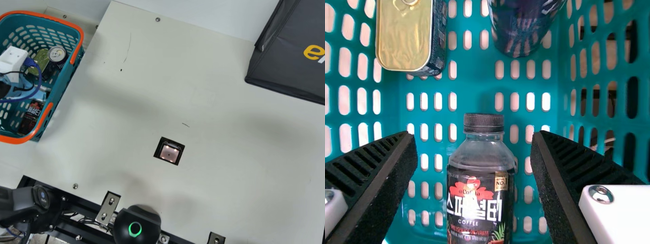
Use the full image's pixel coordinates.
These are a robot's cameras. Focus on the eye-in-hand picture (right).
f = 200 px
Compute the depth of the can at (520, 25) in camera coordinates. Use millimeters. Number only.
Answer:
139
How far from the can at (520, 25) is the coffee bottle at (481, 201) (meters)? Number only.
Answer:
0.142
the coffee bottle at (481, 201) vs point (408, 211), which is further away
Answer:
point (408, 211)
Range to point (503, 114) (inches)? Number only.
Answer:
9.2
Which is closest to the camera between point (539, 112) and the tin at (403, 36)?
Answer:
tin at (403, 36)
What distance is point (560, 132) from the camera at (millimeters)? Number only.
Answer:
220
